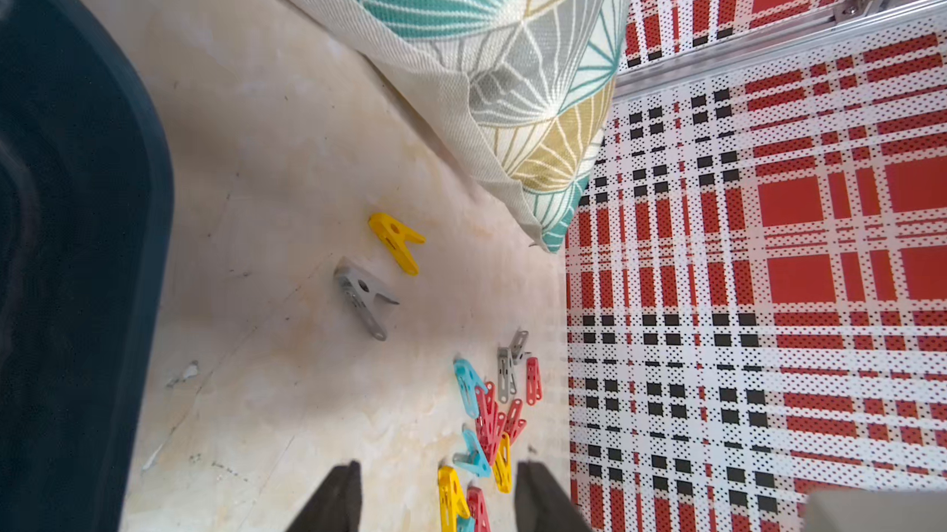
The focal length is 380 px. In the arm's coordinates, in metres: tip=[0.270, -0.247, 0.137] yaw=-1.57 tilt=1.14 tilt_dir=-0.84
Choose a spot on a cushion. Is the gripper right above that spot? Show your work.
Cushion: pixel (488, 25)
Spot straight below the gripper: (437, 484)
Offset right in the picture ≈ 0.048 m
Offset up in the picture ≈ 0.163 m
Picture right, in the arm's axes = (cos(yaw), sin(yaw)) = (cos(-1.57), sin(-1.57)) = (0.001, -1.000)
Picture up, in the arm's axes = (-sin(yaw), cos(yaw)) = (1.000, 0.001)
Move = offset right · picture right + offset up · picture up = 0.048 · (0.001, -1.000) + 0.163 · (1.000, 0.001) = (0.163, -0.048) m
Goal = tip + move = (0.270, -0.247) + (0.163, -0.048) = (0.433, -0.295) m
Length of the move = √(0.163² + (-0.048)²) = 0.170 m
Lined up (within 0.02 m)? 0.170 ≥ 0.02, so no
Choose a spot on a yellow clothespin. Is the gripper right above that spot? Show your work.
Yellow clothespin: pixel (451, 494)
Spot straight below the gripper: (437, 484)
Offset right in the picture ≈ 0.205 m
Offset up in the picture ≈ -0.081 m
Picture right, in the arm's axes = (cos(yaw), sin(yaw)) = (cos(-1.57), sin(-1.57)) = (0.001, -1.000)
Picture up, in the arm's axes = (-sin(yaw), cos(yaw)) = (1.000, 0.001)
Move = offset right · picture right + offset up · picture up = 0.205 · (0.001, -1.000) + (-0.081) · (1.000, 0.001) = (-0.081, -0.205) m
Goal = tip + move = (0.270, -0.247) + (-0.081, -0.205) = (0.189, -0.452) m
Length of the move = √((-0.081)² + (-0.205)²) = 0.220 m
Lined up (within 0.02 m)? 0.220 ≥ 0.02, so no
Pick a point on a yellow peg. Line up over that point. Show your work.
Yellow peg: pixel (503, 471)
Spot straight below the gripper: (437, 484)
Offset right in the picture ≈ 0.314 m
Offset up in the picture ≈ -0.091 m (as if seen from straight overhead; perspective puts the point's pixel above the landing spot)
Picture right, in the arm's axes = (cos(yaw), sin(yaw)) = (cos(-1.57), sin(-1.57)) = (0.001, -1.000)
Picture up, in the arm's axes = (-sin(yaw), cos(yaw)) = (1.000, 0.001)
Move = offset right · picture right + offset up · picture up = 0.314 · (0.001, -1.000) + (-0.091) · (1.000, 0.001) = (-0.091, -0.314) m
Goal = tip + move = (0.270, -0.247) + (-0.091, -0.314) = (0.179, -0.561) m
Length of the move = √((-0.091)² + (-0.314)²) = 0.327 m
Already lined up (within 0.02 m)? 0.327 ≥ 0.02, so no
